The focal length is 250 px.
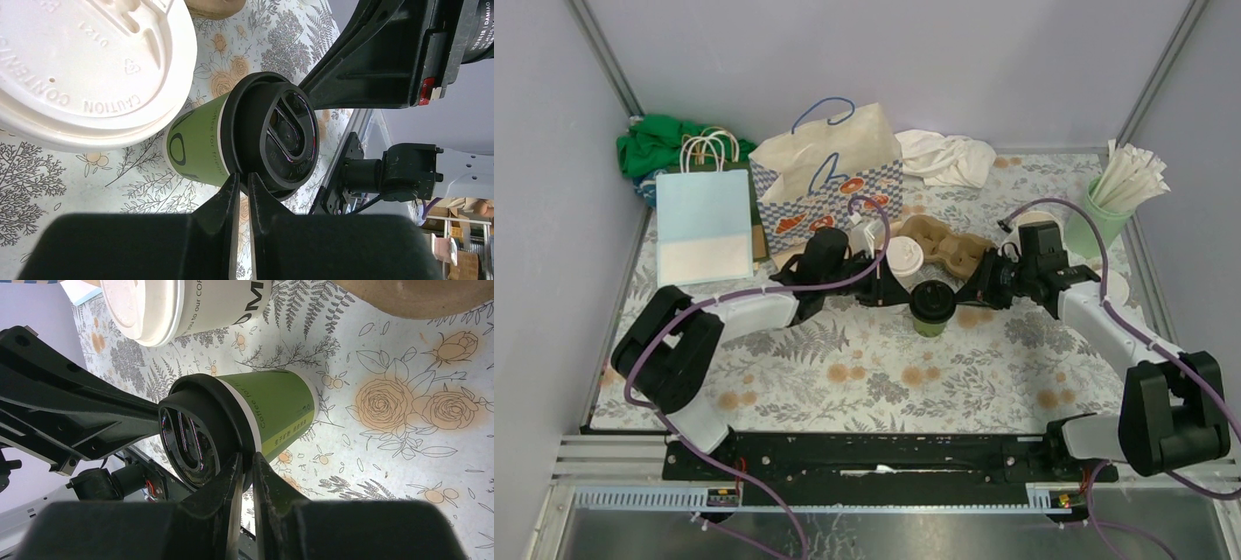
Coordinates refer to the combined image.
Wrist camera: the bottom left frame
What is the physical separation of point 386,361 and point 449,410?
51 mm

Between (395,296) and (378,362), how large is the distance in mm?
72

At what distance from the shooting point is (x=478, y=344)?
0.14 meters

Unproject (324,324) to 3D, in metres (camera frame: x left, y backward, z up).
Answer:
(-0.061, -0.203, 0.079)

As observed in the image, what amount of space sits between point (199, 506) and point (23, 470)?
0.83m

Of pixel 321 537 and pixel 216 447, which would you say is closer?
pixel 321 537

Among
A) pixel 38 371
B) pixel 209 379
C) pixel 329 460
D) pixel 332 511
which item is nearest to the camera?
pixel 332 511

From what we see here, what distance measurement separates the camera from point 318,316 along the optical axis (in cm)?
20.4

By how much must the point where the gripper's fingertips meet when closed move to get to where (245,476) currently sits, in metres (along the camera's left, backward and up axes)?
(0.001, -0.002, -0.014)

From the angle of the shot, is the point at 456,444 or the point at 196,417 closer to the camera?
the point at 196,417

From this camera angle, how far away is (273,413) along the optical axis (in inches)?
6.65

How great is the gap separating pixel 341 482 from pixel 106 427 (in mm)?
209

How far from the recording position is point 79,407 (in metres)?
0.18

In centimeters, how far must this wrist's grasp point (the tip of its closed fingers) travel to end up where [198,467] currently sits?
3.9

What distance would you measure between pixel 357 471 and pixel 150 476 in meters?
0.48

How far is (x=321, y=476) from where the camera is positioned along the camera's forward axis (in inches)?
9.90

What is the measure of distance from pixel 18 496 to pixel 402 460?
0.89 metres

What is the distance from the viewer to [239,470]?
4.85 inches

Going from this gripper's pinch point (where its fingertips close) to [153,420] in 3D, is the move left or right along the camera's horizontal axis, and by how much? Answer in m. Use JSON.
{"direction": "left", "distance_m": 0.071}

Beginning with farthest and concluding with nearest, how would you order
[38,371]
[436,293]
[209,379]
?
[38,371] → [209,379] → [436,293]

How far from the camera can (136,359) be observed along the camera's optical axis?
45.4 cm

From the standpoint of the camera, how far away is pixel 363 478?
22.1cm

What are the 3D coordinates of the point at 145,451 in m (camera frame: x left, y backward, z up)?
(0.235, -0.567, -0.064)

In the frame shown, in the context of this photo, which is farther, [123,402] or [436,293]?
[123,402]

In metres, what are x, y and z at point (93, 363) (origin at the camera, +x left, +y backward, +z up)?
(0.389, -0.623, 0.149)

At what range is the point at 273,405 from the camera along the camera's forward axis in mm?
171

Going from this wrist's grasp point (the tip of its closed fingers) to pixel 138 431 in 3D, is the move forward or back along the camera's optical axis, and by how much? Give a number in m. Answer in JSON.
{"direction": "forward", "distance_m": 0.049}
